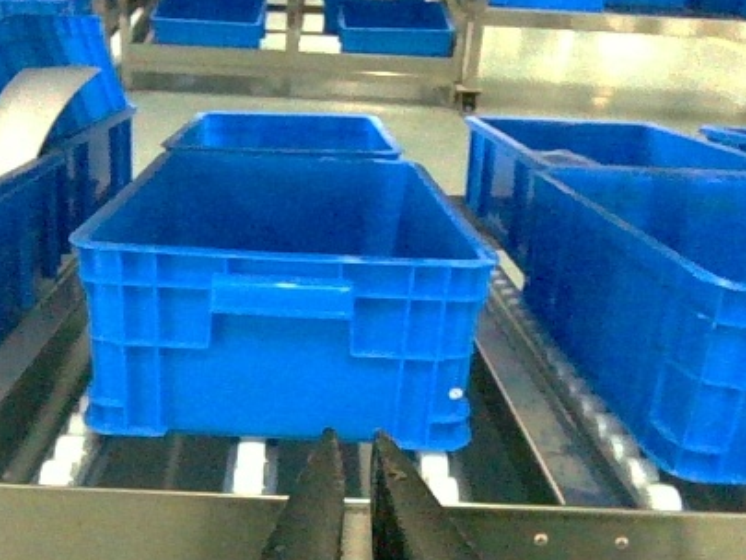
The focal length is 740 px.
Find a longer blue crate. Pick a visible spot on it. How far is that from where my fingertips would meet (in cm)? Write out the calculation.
Where the fingertips would meet: at (355, 456), depth ≈ 10.0 cm
Longer blue crate: at (275, 293), depth ≈ 53.5 cm
Forward = object depth - fingertip depth = 53.5 - 10.0 = 43.5 cm
Right of the fingertips ≈ -2.0 cm
Down from the fingertips ≈ -2.0 cm
Straight-line distance = √(forward² + right² + down²) = √(43.5² + (-2.0)² + (-2.0)²) = 43.6 cm
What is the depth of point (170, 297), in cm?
55.4
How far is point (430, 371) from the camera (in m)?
0.57
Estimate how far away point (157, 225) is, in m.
0.83
